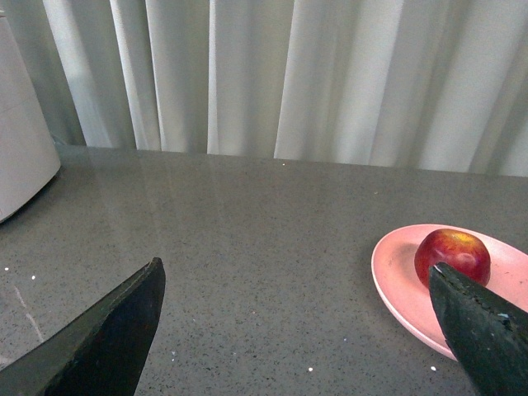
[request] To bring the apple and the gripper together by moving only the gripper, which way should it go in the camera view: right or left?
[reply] right
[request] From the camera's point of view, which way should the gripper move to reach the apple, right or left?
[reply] right
